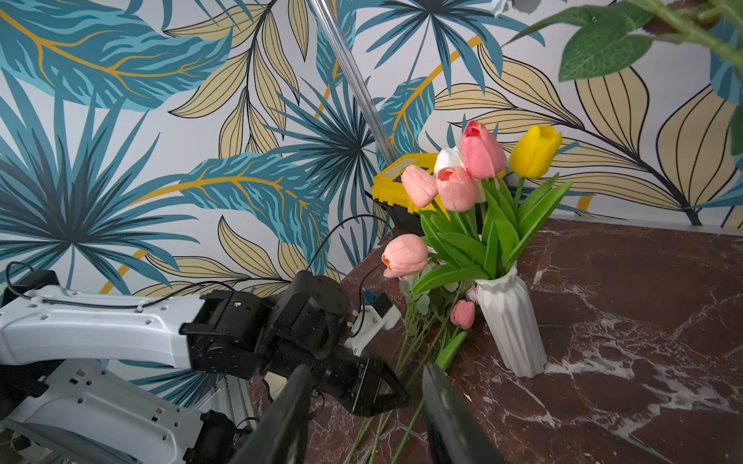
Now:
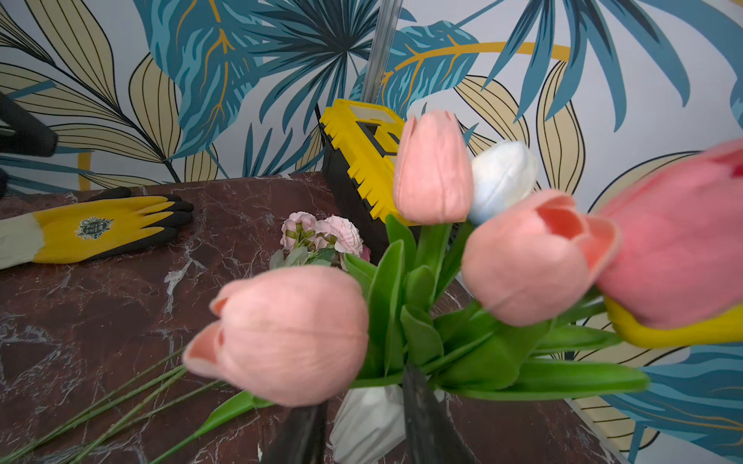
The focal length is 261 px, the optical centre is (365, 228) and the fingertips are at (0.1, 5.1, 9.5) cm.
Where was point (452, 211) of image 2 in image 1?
[430, 195]
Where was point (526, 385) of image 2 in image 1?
[520, 228]
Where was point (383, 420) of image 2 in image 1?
[500, 306]
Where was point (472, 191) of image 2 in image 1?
[432, 185]
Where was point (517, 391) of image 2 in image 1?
[523, 235]
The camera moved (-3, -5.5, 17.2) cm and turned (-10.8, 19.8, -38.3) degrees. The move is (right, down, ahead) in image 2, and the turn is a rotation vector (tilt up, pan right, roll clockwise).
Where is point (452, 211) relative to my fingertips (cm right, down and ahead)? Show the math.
Same point in image 1: (430, 195)
Lens distortion: small
With the camera's turn undone = (430, 195) rotated by (10.8, -19.8, 38.3) degrees = (368, 167)
Shift in x = 368 − 452 = -84 px
Pixels from centre = 368 − 365 = 3 px
Depth = (focal length × move right − pixels from centre × move ahead) / shift = (261 × (-3) − 3 × 17.2) / (-84) = (-783 − 51.6) / (-84) = -834.6 / (-84) = 9.9 cm
Right of the camera = (x − centre x) × depth / focal length = (452 − 365) × 9.9 / 261 = 3.3 cm
Down from the camera = (y − centre y) × depth / focal length = (211 − 228) × 9.9 / 261 = -0.6 cm
Offset = (right, down, depth) − fingertips = (3.3, -0.6, 9.9) − (0.1, 5.1, 9.5) = (3.2, -5.7, 0.4) cm
Is that point where the fingertips would close? no
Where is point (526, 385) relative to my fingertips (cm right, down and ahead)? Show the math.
Same point in image 1: (520, 228)
Lens distortion: small
With the camera's turn undone = (520, 228) rotated by (10.8, -19.8, 38.3) degrees = (406, 242)
Shift in y = 242 − 385 = -143 px
Pixels from centre = 242 − 228 = 14 px
Depth = (focal length × move down − pixels from centre × move ahead) / shift = (261 × (-5.5) − 14 × 17.2) / (-143) = (-1435.5 − 240.8) / (-143) = -1676.3 / (-143) = 11.7 cm
Right of the camera ≈ 7.2 cm
Down from the camera ≈ 6.6 cm
Offset = (right, down, depth) − fingertips = (7.2, 6.6, 11.7) − (0.1, 5.1, 9.5) = (7.1, 1.5, 2.2) cm
Is that point where the fingertips would close? no
